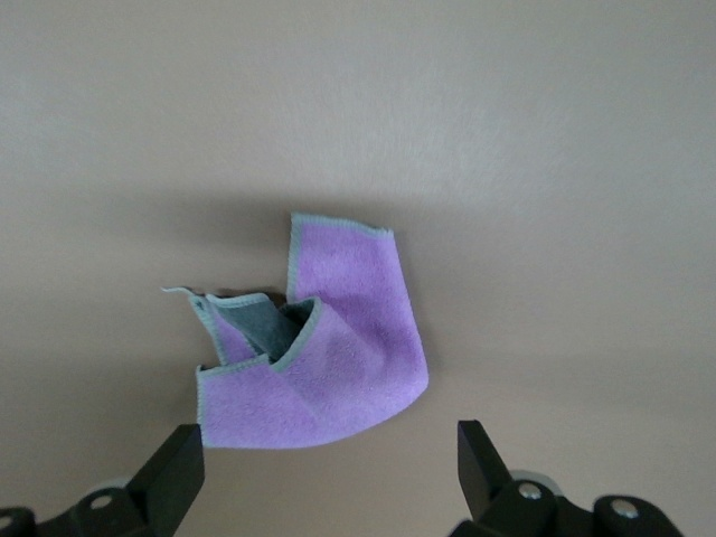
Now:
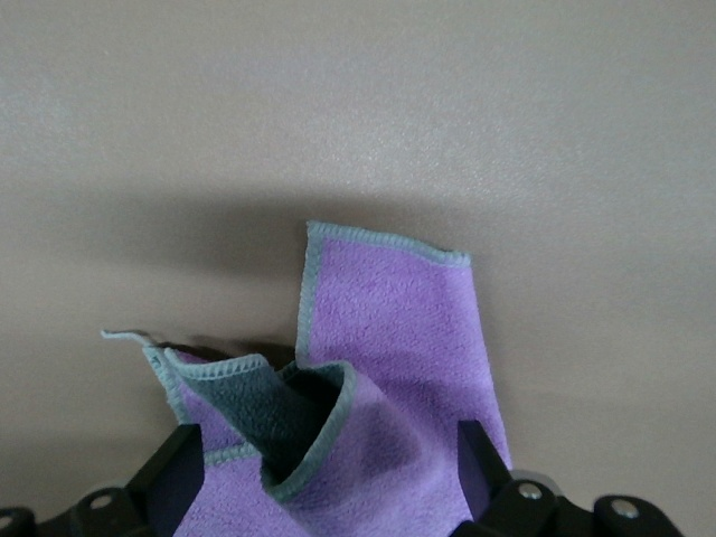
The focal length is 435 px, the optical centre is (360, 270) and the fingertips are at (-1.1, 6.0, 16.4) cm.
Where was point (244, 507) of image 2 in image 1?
[258, 394]
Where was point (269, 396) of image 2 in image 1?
[270, 317]
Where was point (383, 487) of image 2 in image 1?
[339, 369]
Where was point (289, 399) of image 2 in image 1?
[282, 320]
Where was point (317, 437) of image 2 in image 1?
[298, 336]
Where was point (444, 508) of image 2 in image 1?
[381, 387]
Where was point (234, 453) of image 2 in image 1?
[250, 363]
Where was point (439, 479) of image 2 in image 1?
[378, 371]
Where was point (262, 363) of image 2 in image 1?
[266, 298]
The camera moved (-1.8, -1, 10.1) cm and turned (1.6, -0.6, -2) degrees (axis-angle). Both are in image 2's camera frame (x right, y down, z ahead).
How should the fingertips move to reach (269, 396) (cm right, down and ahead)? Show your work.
Match in image 1: (270, 317)
Lens distortion: small
With the camera's turn undone = (270, 317) rotated by (-1.6, 0.6, 2) degrees = (273, 326)
Shift in y = 326 − 396 = -70 px
Pixels from centre = 326 − 270 = 56 px
Depth = (focal length × move down − pixels from centre × move ahead) ÷ shift = (435 × (-1) − 56 × 10.1) ÷ (-70) = (-435 − 565.6) ÷ (-70) = -1000.6 ÷ (-70) = 14.3 cm
Right of the camera = (x − centre x) × depth ÷ focal length = (269 − 360) × 14.3 ÷ 435 = -3.0 cm
Down from the camera = (y − centre y) × depth ÷ focal length = (396 − 270) × 14.3 ÷ 435 = 4.1 cm
Offset = (right, down, depth) − fingertips = (-3.0, 4.1, 14.3) − (-1.1, 6.0, 16.4) = (-1.9, -1.9, -2.1) cm
Between the fingers? no
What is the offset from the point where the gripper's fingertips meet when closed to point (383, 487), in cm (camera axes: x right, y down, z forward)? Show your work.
Match in image 1: (339, 369)
Lens distortion: small
With the camera's turn undone = (339, 369) rotated by (-1.6, 0.6, 2) degrees = (340, 381)
Shift in y = 381 − 487 = -106 px
Pixels from centre = 381 − 270 = 111 px
Depth = (focal length × move down − pixels from centre × move ahead) ÷ shift = (435 × (-1) − 111 × 10.1) ÷ (-106) = (-435 − 1121.1) ÷ (-106) = -1556.1 ÷ (-106) = 14.7 cm
Right of the camera = (x − centre x) × depth ÷ focal length = (383 − 360) × 14.7 ÷ 435 = 0.8 cm
Down from the camera = (y − centre y) × depth ÷ focal length = (487 − 270) × 14.7 ÷ 435 = 7.3 cm
Offset = (right, down, depth) − fingertips = (0.8, 7.3, 14.7) − (-1.1, 6.0, 16.4) = (1.9, 1.3, -1.7) cm
Between the fingers? maybe
